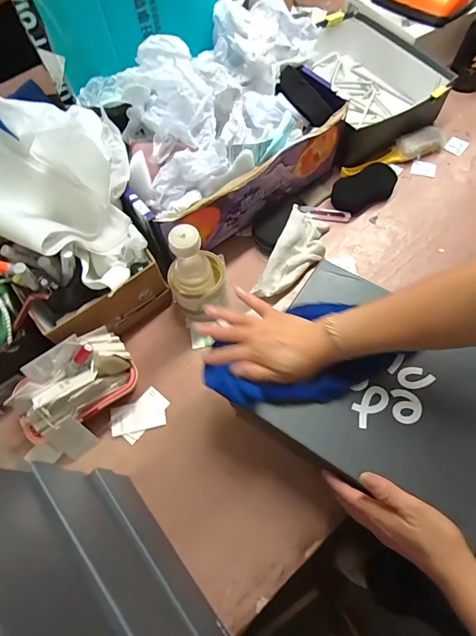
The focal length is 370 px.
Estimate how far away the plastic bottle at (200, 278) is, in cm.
55.4
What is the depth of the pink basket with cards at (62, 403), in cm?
52.8
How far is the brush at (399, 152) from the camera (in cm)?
73.9
